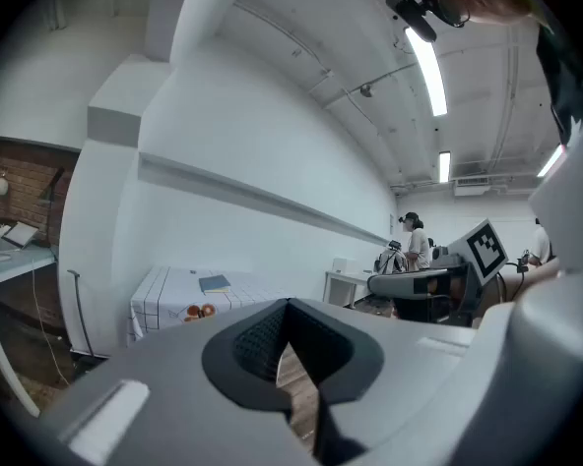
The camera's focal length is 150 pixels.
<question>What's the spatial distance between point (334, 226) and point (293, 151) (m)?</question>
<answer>~1.192 m</answer>
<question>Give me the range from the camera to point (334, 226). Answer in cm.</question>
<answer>~212.7 cm</answer>
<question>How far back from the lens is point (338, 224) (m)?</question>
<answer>~2.197 m</answer>
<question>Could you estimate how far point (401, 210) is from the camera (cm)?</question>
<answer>~431.4 cm</answer>
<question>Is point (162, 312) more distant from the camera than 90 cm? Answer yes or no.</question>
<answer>No</answer>
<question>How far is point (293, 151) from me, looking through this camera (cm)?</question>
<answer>~142.4 cm</answer>
